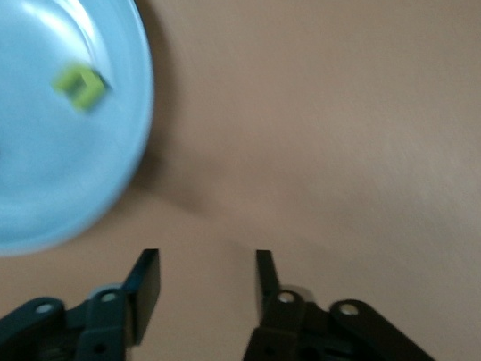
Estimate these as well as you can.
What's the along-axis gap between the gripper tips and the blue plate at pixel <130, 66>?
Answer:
roughly 38 millimeters
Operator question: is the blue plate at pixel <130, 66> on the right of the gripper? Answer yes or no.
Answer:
no
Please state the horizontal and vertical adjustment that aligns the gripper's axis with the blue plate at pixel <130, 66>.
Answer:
left: 44 millimeters / up: 106 millimeters
